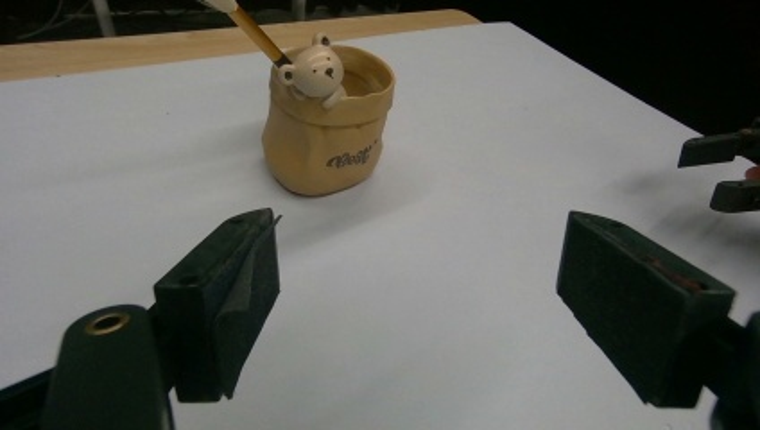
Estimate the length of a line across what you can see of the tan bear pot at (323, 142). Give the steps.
Actual span ≈ 7.4 cm
Edges: (269, 113), (383, 128)
Apparent span = sqrt((383 - 269)^2 + (128 - 113)^2) = 115 px
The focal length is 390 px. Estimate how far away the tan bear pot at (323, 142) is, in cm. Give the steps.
Depth = focal length * actual span / apparent span = 390 * 7.4 / 115 = 25.1 cm
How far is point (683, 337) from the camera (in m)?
0.066
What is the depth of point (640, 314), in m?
0.074
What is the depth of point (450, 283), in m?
0.247
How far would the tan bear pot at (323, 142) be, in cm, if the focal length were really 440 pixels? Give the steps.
Depth = focal length * actual span / apparent span = 440 * 7.4 / 115 = 28.3 cm
